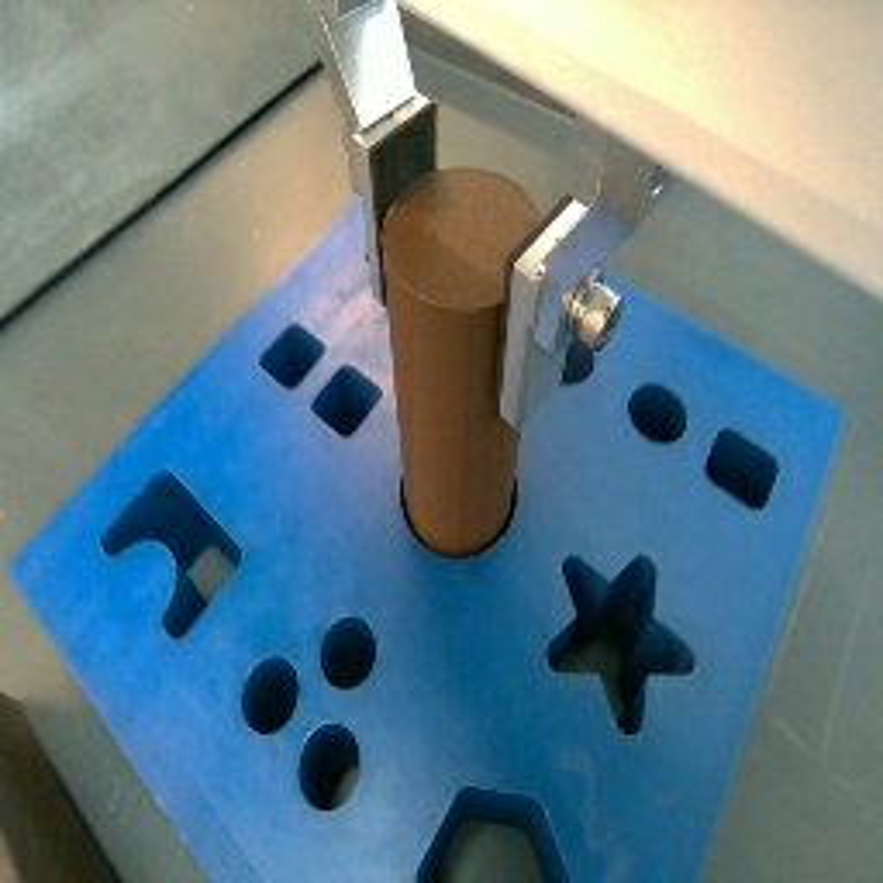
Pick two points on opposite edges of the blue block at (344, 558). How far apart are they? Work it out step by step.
True size ~ 24.8 cm
Endpoints: (88, 484), (764, 680)
Size in pixels = sqrt((764 - 88)**2 + (680 - 484)**2) = 704 px
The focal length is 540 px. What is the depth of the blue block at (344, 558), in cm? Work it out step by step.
Distance = focal length * true size / size in pixels = 540 * 24.8 / 704 = 19.0 cm
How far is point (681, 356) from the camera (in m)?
0.22
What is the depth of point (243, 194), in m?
0.37
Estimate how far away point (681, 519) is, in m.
0.19
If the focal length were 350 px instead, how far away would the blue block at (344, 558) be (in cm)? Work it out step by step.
Distance = focal length * true size / size in pixels = 350 * 24.8 / 704 = 12.3 cm
